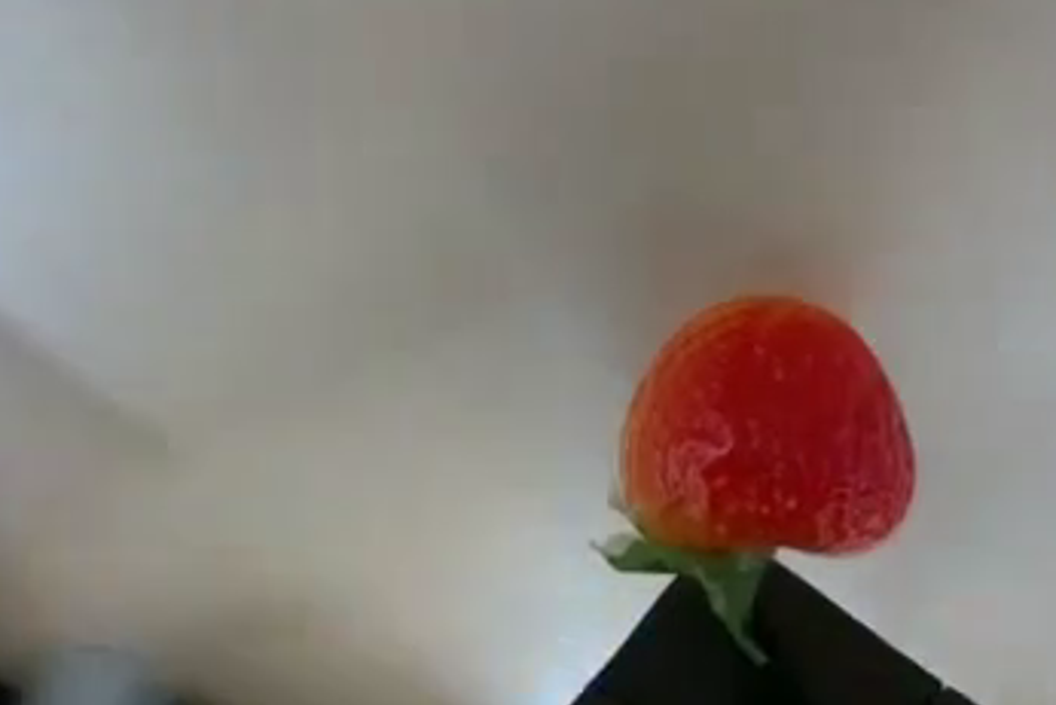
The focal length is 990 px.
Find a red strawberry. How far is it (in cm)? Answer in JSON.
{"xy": [767, 428], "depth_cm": 8.8}
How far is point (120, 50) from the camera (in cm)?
8.1
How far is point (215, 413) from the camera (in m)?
0.106
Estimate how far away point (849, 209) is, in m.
0.091
